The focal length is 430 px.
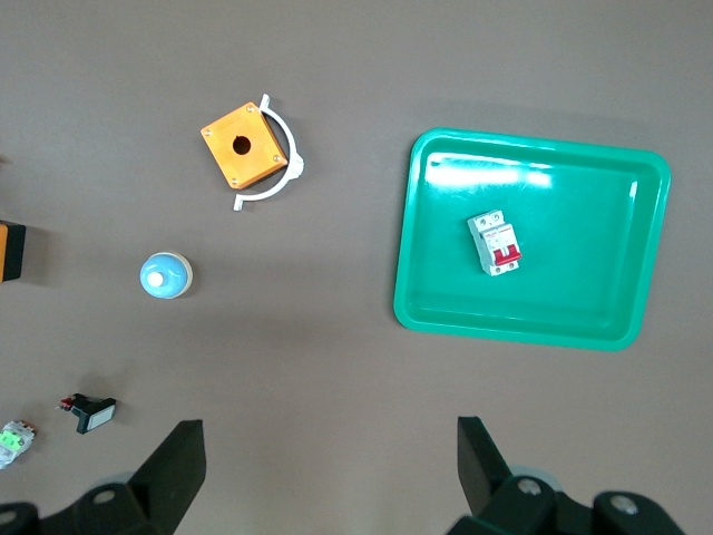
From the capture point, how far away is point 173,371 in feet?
2.044

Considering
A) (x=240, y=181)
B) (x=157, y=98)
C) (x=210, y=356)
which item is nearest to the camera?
(x=240, y=181)

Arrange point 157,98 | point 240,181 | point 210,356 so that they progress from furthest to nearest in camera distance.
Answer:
point 210,356
point 157,98
point 240,181

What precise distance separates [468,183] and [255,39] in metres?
0.331

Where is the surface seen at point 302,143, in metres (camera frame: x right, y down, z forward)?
(-0.075, -0.166, 0.567)

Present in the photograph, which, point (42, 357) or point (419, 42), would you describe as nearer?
point (419, 42)

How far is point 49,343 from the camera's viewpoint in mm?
620

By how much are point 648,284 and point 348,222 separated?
0.402 metres

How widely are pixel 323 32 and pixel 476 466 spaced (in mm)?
557

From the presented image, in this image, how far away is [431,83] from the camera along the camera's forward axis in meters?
0.551

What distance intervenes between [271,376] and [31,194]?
1.359 ft

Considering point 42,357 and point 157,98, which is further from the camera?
point 42,357

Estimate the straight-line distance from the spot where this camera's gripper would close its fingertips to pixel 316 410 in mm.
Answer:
490

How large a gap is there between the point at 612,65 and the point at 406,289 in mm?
387

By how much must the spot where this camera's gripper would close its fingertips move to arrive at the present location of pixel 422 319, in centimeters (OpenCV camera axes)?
(9.6, 0.8, 41.7)

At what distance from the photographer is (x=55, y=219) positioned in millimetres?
591

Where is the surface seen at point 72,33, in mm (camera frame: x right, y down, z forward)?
(-369, -303, 551)

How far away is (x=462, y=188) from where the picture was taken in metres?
0.570

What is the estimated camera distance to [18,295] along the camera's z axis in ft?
1.999

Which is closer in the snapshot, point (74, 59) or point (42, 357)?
point (74, 59)

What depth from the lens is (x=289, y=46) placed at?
54.8 centimetres

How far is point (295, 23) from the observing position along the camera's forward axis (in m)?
0.543

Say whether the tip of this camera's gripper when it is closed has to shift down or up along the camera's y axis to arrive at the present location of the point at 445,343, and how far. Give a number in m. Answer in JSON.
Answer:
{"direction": "down", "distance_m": 0.045}

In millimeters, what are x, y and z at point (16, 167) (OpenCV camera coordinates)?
(-467, -138, 581)

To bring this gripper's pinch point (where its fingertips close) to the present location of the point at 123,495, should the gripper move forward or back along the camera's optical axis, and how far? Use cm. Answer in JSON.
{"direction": "back", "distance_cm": 5.9}

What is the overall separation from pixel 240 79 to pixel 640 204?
54.8 centimetres

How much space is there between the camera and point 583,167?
1.842ft
